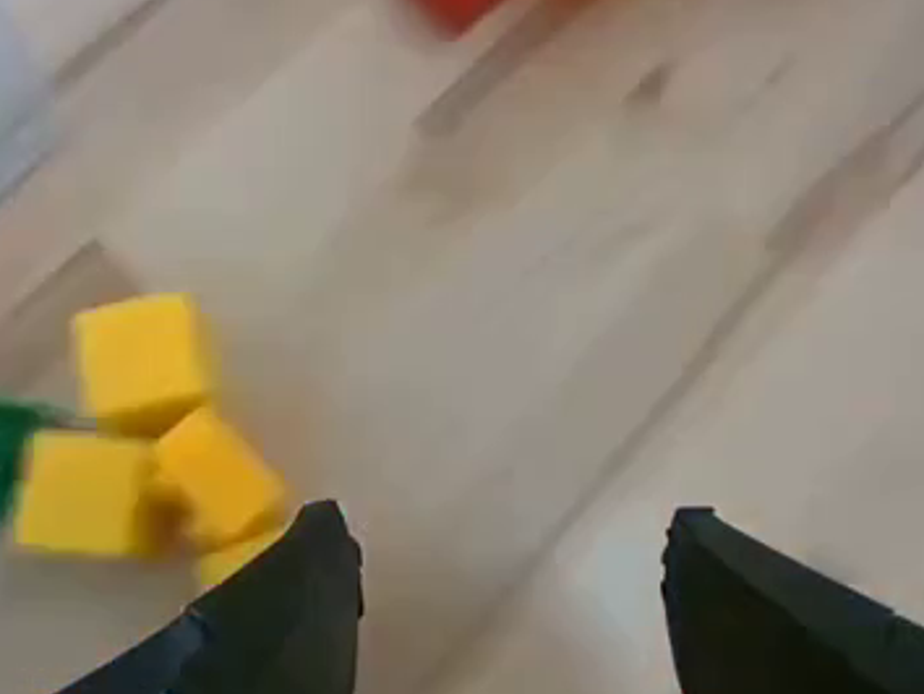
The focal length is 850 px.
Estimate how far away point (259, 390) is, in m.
0.253
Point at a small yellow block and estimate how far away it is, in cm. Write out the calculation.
Pixel: (212, 473)
Opposite edges: (174, 429), (252, 530)
Span in the image = √((252 − 174)² + (530 − 429)²) = 128 px
Actual span ≈ 3.3 cm
Depth = focal length × actual span ÷ span in the image = 850 × 3.3 ÷ 128 = 21.9 cm
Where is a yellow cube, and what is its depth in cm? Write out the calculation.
Pixel: (144, 356)
Opposite edges: (131, 302), (157, 435)
Span in the image = √((157 − 131)² + (435 − 302)²) = 136 px
Actual span ≈ 3.6 cm
Depth = focal length × actual span ÷ span in the image = 850 × 3.6 ÷ 136 = 22.5 cm
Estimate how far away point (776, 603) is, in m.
0.076
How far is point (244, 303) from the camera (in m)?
0.259
